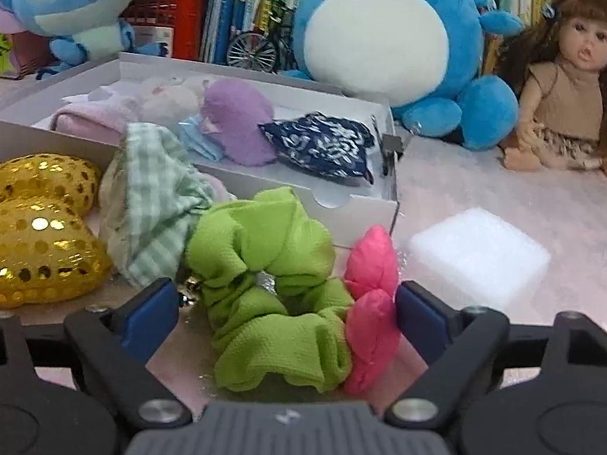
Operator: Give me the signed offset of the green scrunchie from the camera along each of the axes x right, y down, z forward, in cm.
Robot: (-0.9, 2.0, 16.7)
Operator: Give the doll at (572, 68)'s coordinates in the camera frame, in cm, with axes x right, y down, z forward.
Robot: (31.4, -12.6, 39.9)
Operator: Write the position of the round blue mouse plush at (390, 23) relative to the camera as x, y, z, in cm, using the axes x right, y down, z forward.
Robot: (9.5, -15.0, 38.6)
